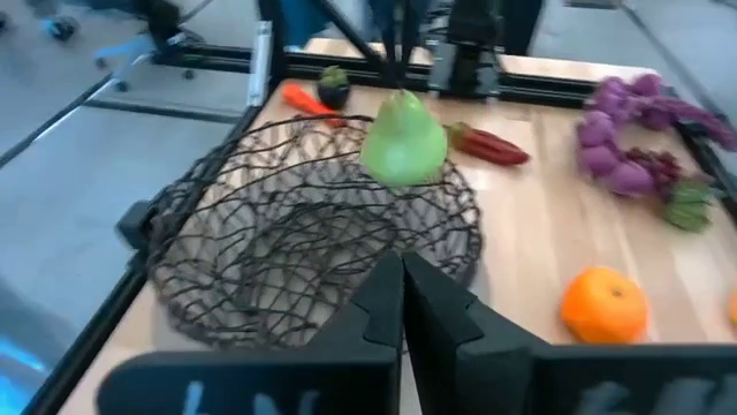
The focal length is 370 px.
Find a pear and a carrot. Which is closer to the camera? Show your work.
Pear: at (405, 142), depth ≈ 31.0 cm
Carrot: at (297, 98), depth ≈ 67.0 cm
Compare the depths: 31.0 < 67.0
Closer: pear
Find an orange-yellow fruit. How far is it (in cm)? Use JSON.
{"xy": [605, 307], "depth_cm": 35.4}
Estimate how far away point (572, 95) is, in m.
0.691
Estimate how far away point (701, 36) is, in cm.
288.7
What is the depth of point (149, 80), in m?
2.526
